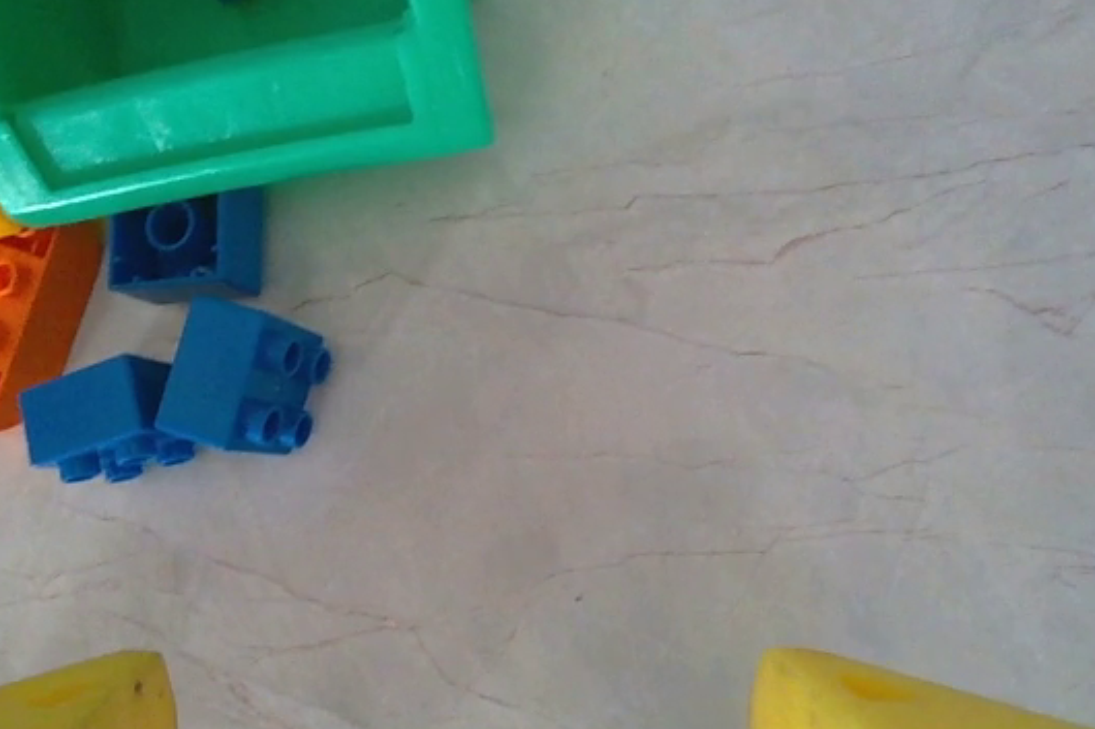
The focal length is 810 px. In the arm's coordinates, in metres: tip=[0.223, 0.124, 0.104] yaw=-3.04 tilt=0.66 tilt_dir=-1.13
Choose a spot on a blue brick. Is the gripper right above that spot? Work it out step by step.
Blue brick: pixel (91, 416)
Going straight down, the gripper lands at: (563, 606)
Offset right in the image ≈ -0.102 m
Offset up in the image ≈ 0.045 m
Image right, in the arm's axes = (cos(yaw), sin(yaw)) = (cos(-3.04), sin(-3.04)) = (-0.995, -0.101)
Image up, in the arm's axes = (-sin(yaw), cos(yaw)) = (0.101, -0.995)
Move = offset right · image right + offset up · image up = -0.102 · (-0.995, -0.101) + 0.045 · (0.101, -0.995) = (0.106, -0.034) m
New position = tip + move = (0.223, 0.124) + (0.106, -0.034) = (0.329, 0.090) m
Length of the move = √(0.106² + (-0.034)²) = 0.111 m
Lined up (within 0.02 m)? 0.111 ≥ 0.02, so no
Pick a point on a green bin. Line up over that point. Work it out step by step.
Green bin: pixel (46, 13)
Going straight down, the gripper lands at: (563, 606)
Offset right in the image ≈ -0.118 m
Offset up in the image ≈ 0.145 m
Image right, in the arm's axes = (cos(yaw), sin(yaw)) = (cos(-3.04), sin(-3.04)) = (-0.995, -0.101)
Image up, in the arm's axes = (-sin(yaw), cos(yaw)) = (0.101, -0.995)
Move = offset right · image right + offset up · image up = -0.118 · (-0.995, -0.101) + 0.145 · (0.101, -0.995) = (0.132, -0.132) m
New position = tip + move = (0.223, 0.124) + (0.132, -0.132) = (0.355, -0.008) m
Length of the move = √(0.132² + (-0.132)²) = 0.187 m
Lined up before moving (within 0.02 m)? 0.187 ≥ 0.02, so no
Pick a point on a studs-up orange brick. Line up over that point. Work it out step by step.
Studs-up orange brick: pixel (5, 312)
Going straight down, the gripper lands at: (563, 606)
Offset right in the image ≈ -0.140 m
Offset up in the image ≈ 0.075 m
Image right, in the arm's axes = (cos(yaw), sin(yaw)) = (cos(-3.04), sin(-3.04)) = (-0.995, -0.101)
Image up, in the arm's axes = (-sin(yaw), cos(yaw)) = (0.101, -0.995)
Move = offset right · image right + offset up · image up = -0.140 · (-0.995, -0.101) + 0.075 · (0.101, -0.995) = (0.147, -0.060) m
New position = tip + move = (0.223, 0.124) + (0.147, -0.060) = (0.370, 0.064) m
Length of the move = √(0.147² + (-0.060)²) = 0.159 m
Lined up before moving (within 0.02 m)? 0.159 ≥ 0.02, so no
